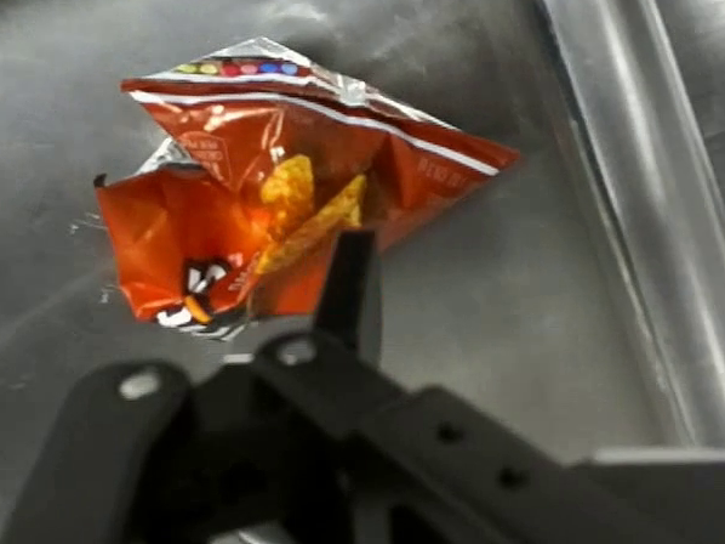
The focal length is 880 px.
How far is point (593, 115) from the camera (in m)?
0.211
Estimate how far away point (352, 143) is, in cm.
29.0
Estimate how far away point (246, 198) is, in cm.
29.8
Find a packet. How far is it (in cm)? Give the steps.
Pixel: (300, 158)
Edges: (108, 231), (442, 122)
Span in the image = √((442 - 108)² + (231 - 122)²) = 351 px
Actual span ≈ 11.9 cm
Depth = focal length × actual span / span in the image = 880 × 11.9 / 351 = 29.8 cm
